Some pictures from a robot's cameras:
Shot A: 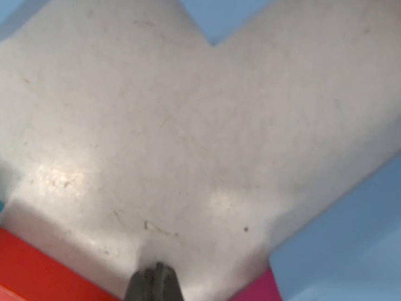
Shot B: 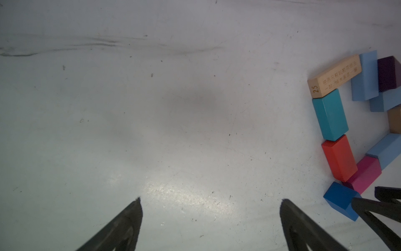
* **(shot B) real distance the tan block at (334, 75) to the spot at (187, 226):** 9.9 inches
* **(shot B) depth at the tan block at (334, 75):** 7.0 inches
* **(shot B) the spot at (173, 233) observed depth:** 6.4 inches
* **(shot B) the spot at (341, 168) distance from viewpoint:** 7.7 inches
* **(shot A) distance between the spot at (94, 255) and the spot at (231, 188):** 1.8 inches
